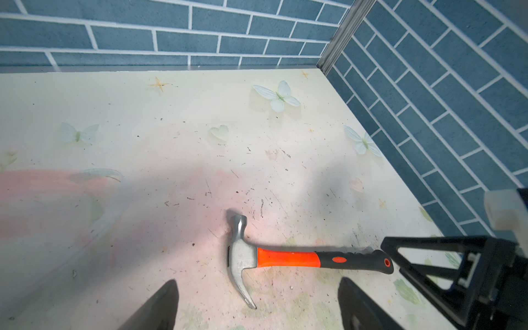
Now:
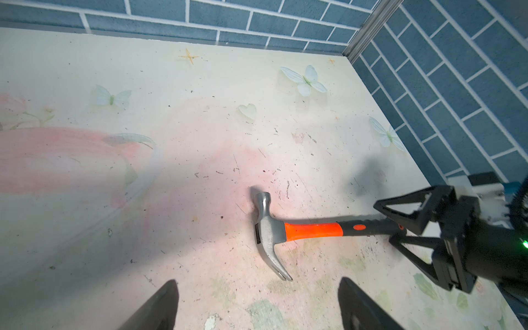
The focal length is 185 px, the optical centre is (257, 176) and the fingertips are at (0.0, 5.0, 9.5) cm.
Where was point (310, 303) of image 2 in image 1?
[287, 324]
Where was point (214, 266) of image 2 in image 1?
[186, 296]
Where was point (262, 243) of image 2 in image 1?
[231, 268]
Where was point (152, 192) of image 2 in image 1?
[119, 227]
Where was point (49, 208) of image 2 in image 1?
[9, 255]
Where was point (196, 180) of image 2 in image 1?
[166, 209]
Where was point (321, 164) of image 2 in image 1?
[295, 178]
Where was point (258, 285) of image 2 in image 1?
[232, 311]
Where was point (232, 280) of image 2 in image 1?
[204, 309]
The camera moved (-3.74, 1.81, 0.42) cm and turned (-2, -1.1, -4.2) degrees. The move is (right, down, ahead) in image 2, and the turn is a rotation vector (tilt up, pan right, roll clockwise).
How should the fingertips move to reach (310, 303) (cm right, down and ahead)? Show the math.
Same point in image 1: (287, 324)
Lens distortion: small
Without the rotation = (287, 324) rotated by (2, 1.1, 4.2) degrees = (279, 316)
Parallax in x = 279 − 310 = -31 px
Pixels from centre = 279 − 257 = 22 px
Depth = (focal length × move right − pixels from centre × move ahead) ÷ parallax = (185 × (-3.74) − 22 × 0.42) ÷ (-31) = (-691.9 − 9.24) ÷ (-31) = -701.14 ÷ (-31) = 22.6 cm
Right of the camera ≈ 6.5 cm
Down from the camera ≈ 14.5 cm
Offset = (right, down, depth) − fingertips = (6.5, 14.5, 22.6) − (0.0, 5.0, 9.5) = (6.5, 9.5, 13.1) cm
Between the fingers? no
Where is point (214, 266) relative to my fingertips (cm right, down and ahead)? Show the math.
Same point in image 1: (186, 296)
Lens distortion: small
Without the rotation = (186, 296) rotated by (2, 1.1, 4.2) degrees = (183, 281)
Parallax in x = 183 − 214 = -31 px
Pixels from centre = 183 − 257 = -74 px
Depth = (focal length × move right − pixels from centre × move ahead) ÷ parallax = (185 × (-3.74) − (-74) × 0.42) ÷ (-31) = (-691.9 − (-31.08)) ÷ (-31) = -660.82 ÷ (-31) = 21.3 cm
Right of the camera ≈ -4.9 cm
Down from the camera ≈ 9.6 cm
Offset = (right, down, depth) − fingertips = (-4.9, 9.6, 21.3) − (0.0, 5.0, 9.5) = (-4.9, 4.6, 11.8) cm
Between the fingers? no
